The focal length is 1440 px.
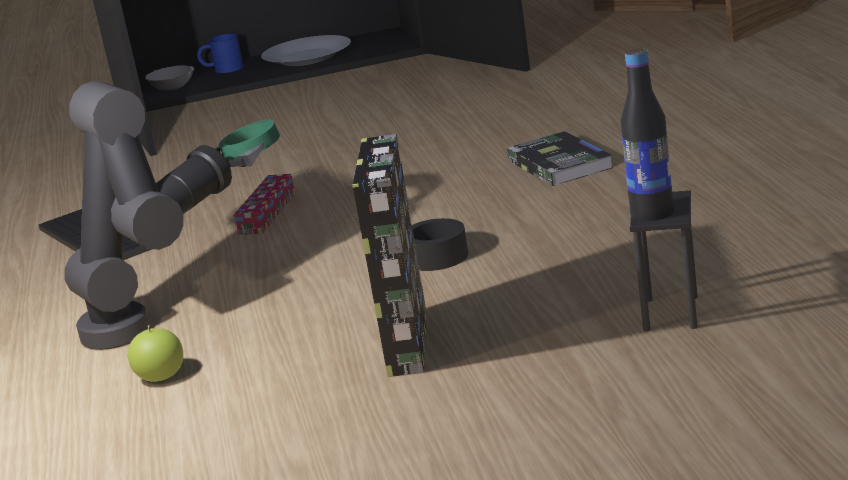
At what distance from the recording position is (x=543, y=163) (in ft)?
8.646

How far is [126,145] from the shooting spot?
2.167 metres

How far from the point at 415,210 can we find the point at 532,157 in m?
0.254

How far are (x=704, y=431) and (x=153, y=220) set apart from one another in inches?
34.96

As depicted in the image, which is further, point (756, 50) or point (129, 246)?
point (756, 50)

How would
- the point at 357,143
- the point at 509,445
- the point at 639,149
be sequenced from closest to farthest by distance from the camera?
the point at 509,445
the point at 639,149
the point at 357,143

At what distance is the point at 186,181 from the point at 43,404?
40.0cm

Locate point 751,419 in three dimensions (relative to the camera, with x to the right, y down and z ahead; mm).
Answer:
(402, 220, 1766)

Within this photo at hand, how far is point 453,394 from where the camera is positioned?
6.362ft

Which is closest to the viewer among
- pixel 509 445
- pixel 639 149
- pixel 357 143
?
pixel 509 445

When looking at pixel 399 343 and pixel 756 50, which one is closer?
pixel 399 343

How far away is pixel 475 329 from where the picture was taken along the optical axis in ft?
6.922

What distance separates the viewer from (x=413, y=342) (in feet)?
6.531

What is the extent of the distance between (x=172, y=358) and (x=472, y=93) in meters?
1.305

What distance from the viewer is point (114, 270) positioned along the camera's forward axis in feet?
7.255

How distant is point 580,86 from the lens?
122.80 inches

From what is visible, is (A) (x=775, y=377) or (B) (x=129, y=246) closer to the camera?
(A) (x=775, y=377)

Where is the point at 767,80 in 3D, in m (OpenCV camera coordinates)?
(0.707, -0.328, 2.963)

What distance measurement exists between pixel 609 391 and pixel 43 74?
253.8 cm

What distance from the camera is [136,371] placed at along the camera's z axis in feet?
6.843

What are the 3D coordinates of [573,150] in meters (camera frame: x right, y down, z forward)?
(0.278, -0.166, 2.675)

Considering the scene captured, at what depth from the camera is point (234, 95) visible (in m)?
3.474

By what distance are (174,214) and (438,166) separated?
740mm
